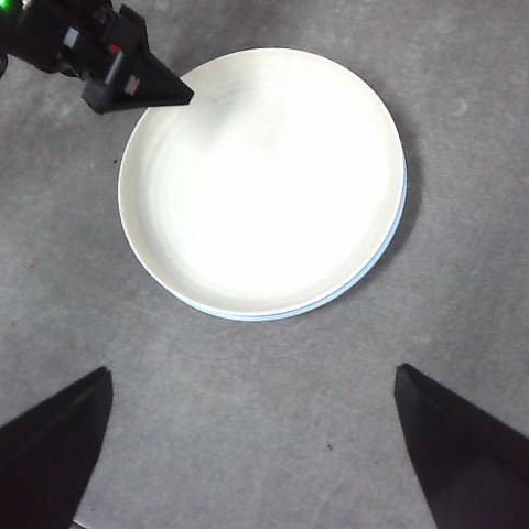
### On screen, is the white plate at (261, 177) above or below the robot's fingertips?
Above.

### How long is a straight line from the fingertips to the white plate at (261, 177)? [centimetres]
27.2 centimeters.

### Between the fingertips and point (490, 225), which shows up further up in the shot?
Point (490, 225).

